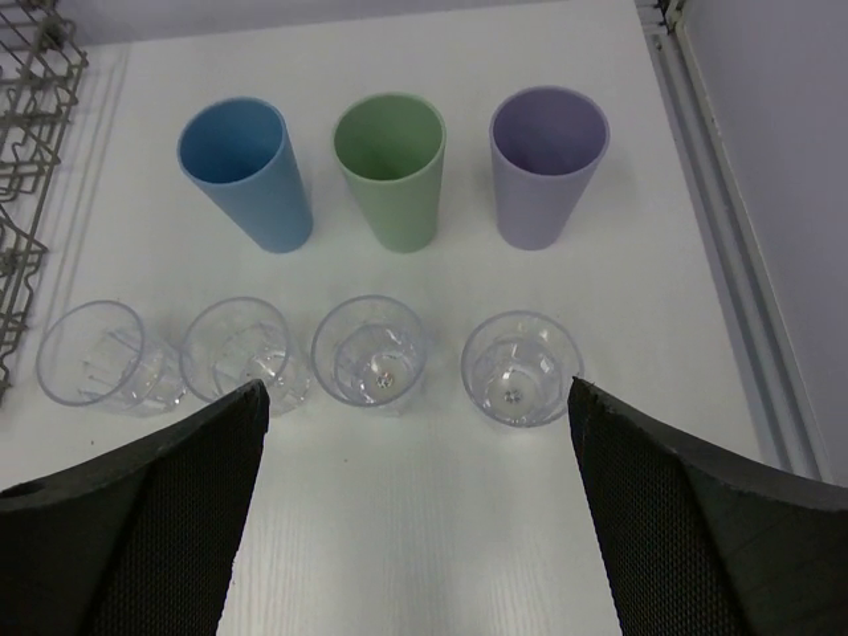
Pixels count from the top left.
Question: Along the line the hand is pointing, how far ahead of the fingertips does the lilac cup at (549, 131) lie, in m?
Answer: Looks like 0.302 metres.

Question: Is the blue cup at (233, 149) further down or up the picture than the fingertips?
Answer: In the picture, the blue cup at (233, 149) appears further up.

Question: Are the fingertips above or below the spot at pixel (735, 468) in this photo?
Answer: In the photo, the fingertips are above the spot at pixel (735, 468).

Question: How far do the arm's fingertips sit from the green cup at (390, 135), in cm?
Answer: The green cup at (390, 135) is 33.1 centimetres away.

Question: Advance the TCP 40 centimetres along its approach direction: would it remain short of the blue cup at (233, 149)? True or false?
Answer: False

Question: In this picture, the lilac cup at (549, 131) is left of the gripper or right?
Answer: It's right for the lilac cup at (549, 131).

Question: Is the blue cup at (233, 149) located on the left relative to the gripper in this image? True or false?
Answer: True

